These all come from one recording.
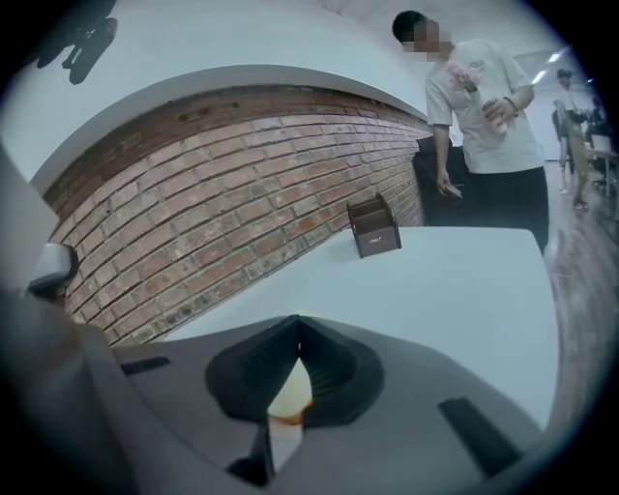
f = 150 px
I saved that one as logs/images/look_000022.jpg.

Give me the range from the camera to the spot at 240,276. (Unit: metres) Somewhere near 0.432m.
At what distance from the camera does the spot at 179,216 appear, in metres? It's roughly 0.333m from the lens.
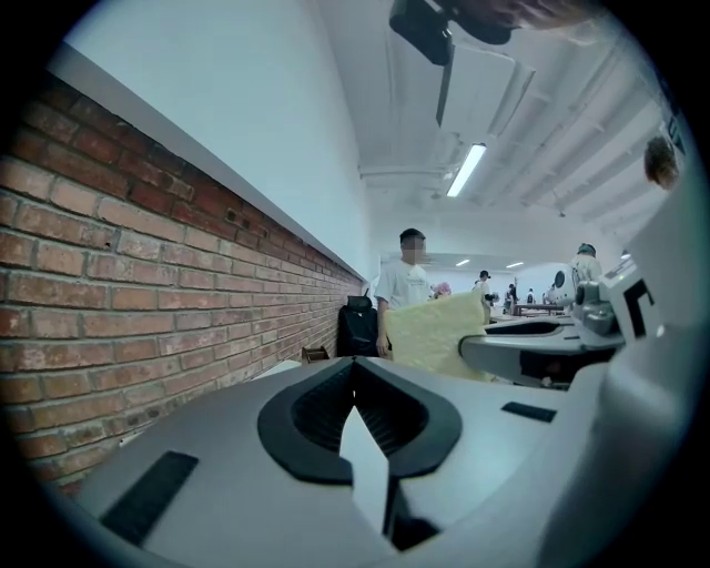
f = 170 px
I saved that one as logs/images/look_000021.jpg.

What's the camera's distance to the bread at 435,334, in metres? 0.154m, roughly.
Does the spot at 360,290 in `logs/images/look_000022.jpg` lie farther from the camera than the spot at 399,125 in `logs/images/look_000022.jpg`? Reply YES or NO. NO
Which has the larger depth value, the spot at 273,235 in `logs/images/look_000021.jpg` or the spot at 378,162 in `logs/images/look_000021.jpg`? I'd go with the spot at 378,162 in `logs/images/look_000021.jpg`.
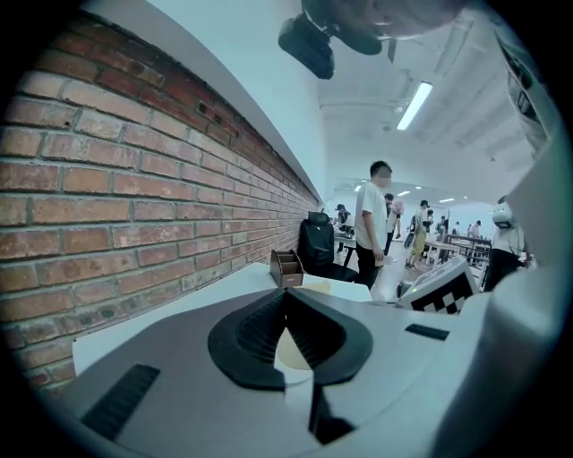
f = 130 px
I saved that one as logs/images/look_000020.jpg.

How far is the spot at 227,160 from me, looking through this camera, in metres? 0.464m.
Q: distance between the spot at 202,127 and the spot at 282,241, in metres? Just about 0.945m.
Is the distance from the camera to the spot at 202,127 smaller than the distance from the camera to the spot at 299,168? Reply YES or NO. YES
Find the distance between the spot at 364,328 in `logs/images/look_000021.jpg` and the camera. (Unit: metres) Approximately 1.819m.
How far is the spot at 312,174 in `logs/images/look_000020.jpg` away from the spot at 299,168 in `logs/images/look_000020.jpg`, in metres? Close to 0.403m.
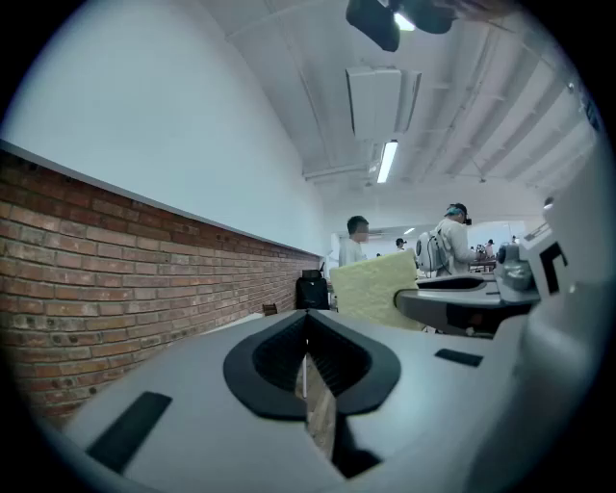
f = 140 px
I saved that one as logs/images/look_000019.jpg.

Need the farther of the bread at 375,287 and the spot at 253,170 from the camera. That would be the spot at 253,170.
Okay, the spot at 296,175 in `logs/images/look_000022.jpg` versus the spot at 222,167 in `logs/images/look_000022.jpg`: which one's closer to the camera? That's the spot at 222,167 in `logs/images/look_000022.jpg`.
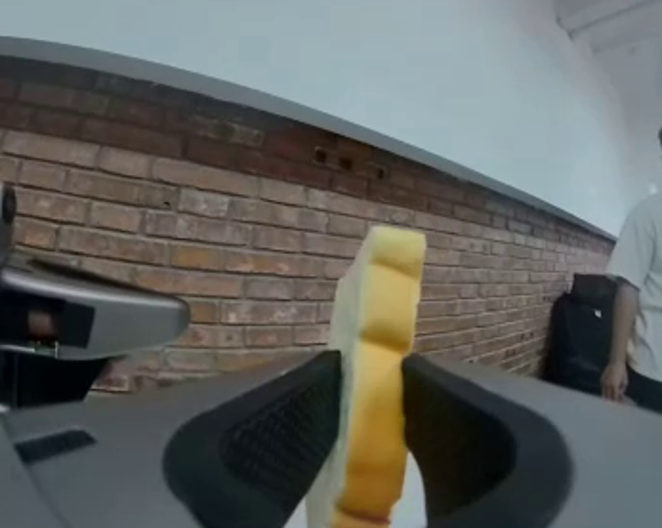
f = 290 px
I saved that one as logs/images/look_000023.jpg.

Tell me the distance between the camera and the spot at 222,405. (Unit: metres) I'd estimate 0.076m.
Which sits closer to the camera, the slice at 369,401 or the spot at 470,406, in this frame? It looks like the spot at 470,406 is nearer.
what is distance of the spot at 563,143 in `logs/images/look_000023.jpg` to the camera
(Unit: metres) Approximately 1.040m.
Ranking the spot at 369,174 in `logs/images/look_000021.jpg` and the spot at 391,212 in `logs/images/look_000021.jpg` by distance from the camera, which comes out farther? The spot at 391,212 in `logs/images/look_000021.jpg` is further.
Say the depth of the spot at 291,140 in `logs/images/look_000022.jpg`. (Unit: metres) The spot at 291,140 in `logs/images/look_000022.jpg` sits about 0.475m away.
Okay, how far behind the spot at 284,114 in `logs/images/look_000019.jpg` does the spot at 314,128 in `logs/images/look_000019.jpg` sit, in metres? Looks like 0.303m.
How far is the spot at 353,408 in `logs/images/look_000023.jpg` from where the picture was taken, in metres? Approximately 0.105m.
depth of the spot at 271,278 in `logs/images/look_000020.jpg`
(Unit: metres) That's 0.571m.
